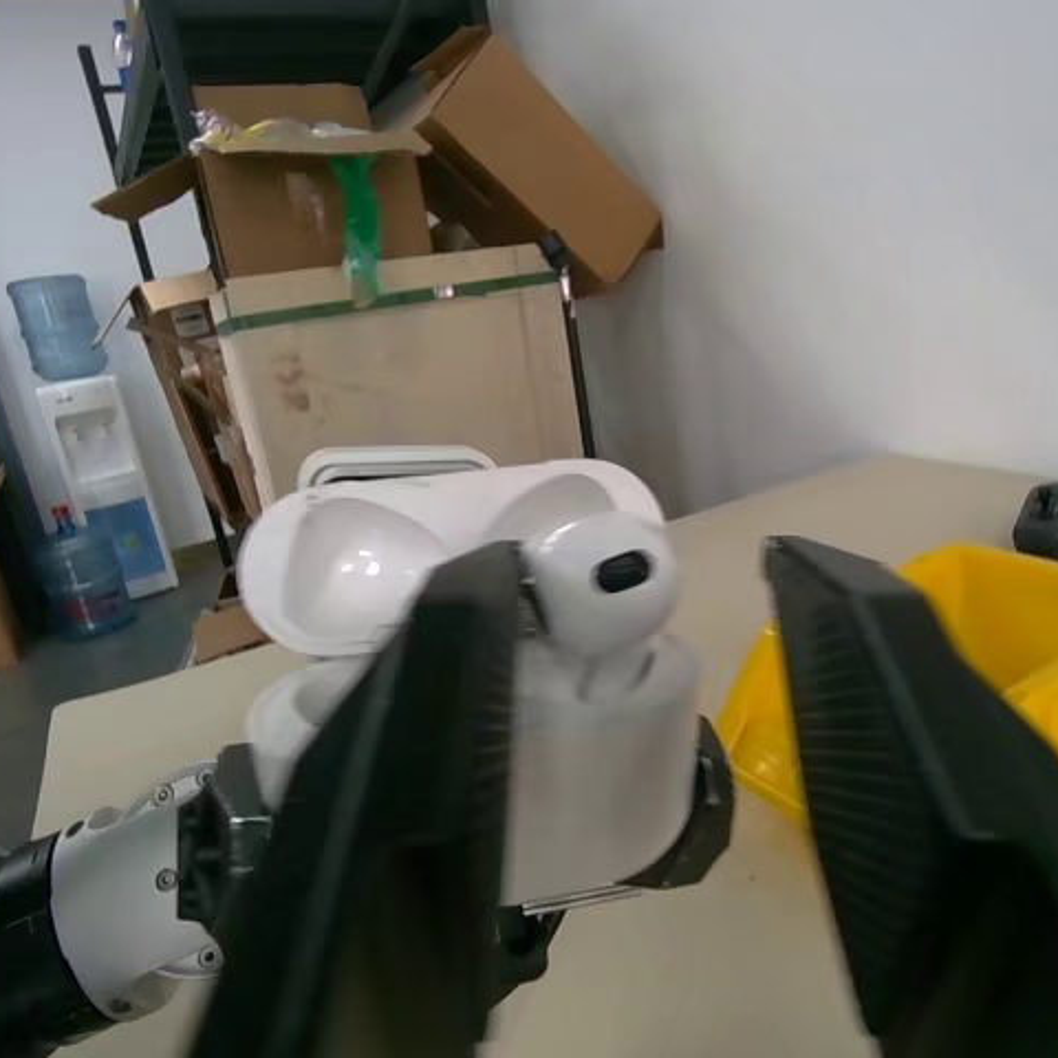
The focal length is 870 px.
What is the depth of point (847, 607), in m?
0.077
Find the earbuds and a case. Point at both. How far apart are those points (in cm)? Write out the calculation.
Earbuds: at (602, 578), depth ~ 10.2 cm
Case: at (602, 768), depth ~ 11.2 cm
Gap in the image plane ~ 2.5 cm
Depth gap = 11.2 - 10.2 = 1.0 cm
Distance = sqrt(gap in the image plane**2 + depth gap**2) = sqrt(2.5**2 + 1.0**2) = 2.7 cm
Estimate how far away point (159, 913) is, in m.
0.226
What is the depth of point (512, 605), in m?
0.083
